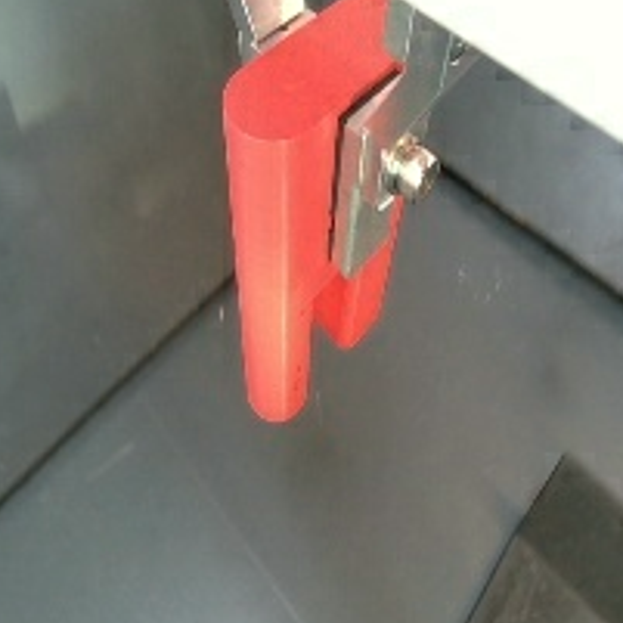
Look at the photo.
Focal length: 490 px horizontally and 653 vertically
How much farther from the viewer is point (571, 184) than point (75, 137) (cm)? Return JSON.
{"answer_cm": 6.1}
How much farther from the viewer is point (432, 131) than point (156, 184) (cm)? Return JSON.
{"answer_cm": 8.0}
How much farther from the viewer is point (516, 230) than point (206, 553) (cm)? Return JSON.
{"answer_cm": 10.0}
